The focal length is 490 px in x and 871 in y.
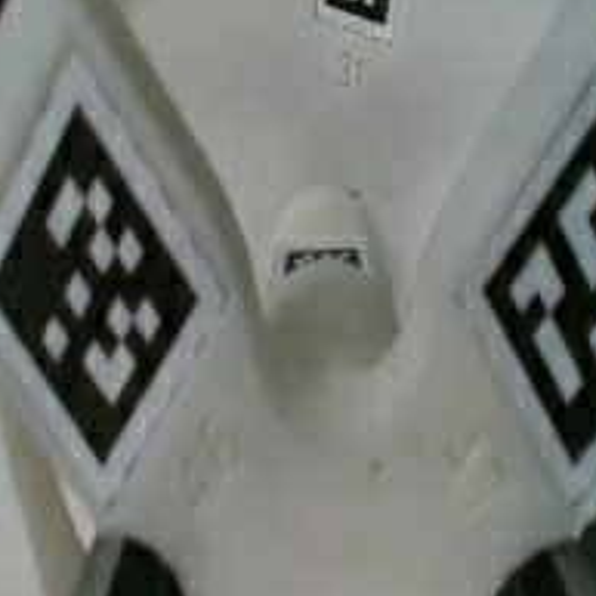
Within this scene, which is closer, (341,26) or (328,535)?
(328,535)

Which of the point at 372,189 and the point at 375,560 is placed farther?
the point at 372,189

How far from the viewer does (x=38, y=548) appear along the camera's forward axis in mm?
175

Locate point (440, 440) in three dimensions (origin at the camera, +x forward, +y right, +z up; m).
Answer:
(0.066, 0.019, -0.011)

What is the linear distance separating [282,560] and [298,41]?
0.374 ft

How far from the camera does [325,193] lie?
0.166 metres

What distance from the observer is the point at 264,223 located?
16.1cm

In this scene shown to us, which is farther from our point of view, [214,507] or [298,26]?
[298,26]

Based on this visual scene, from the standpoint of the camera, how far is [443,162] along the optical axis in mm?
162

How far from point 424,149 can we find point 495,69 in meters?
0.025

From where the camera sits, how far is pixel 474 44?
15.5 centimetres

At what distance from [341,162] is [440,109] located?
34 millimetres

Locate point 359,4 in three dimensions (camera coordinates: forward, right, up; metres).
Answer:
(0.159, 0.020, 0.054)

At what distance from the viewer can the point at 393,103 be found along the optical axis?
16.4cm

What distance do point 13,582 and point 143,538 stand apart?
137 mm

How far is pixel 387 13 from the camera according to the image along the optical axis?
15.9 centimetres

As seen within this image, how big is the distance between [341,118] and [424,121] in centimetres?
2.8

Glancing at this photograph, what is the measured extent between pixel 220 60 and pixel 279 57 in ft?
0.065

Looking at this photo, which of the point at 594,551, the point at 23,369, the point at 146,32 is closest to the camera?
the point at 23,369

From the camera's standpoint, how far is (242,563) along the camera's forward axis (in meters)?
0.071

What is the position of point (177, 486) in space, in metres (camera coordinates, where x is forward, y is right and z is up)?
(0.068, -0.017, -0.015)

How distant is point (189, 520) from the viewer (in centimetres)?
6.9

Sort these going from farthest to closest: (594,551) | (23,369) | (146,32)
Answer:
(594,551), (146,32), (23,369)
